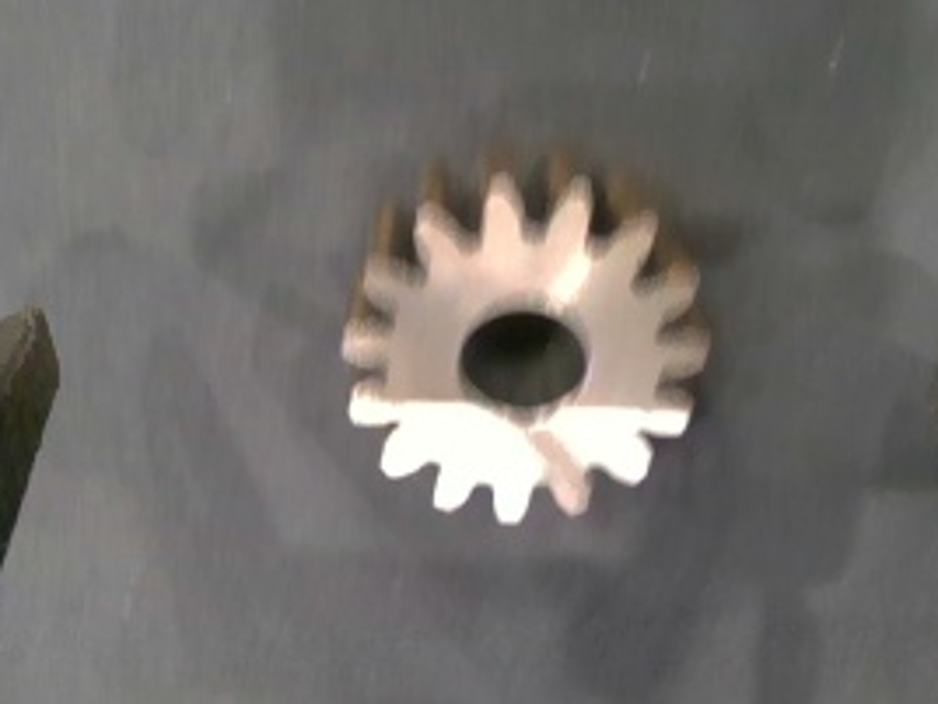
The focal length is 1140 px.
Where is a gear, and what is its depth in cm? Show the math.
Position in the image: (526, 341)
Endpoints: (498, 174), (544, 486)
Apparent size = sqrt((544 - 498)^2 + (486 - 174)^2) = 315 px
Physical size: about 3.9 cm
Depth = focal length * physical size / apparent size = 1140 * 3.9 / 315 = 14.1 cm
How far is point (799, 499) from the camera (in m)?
0.17
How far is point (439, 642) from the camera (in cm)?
18.5
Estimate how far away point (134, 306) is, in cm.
15.9
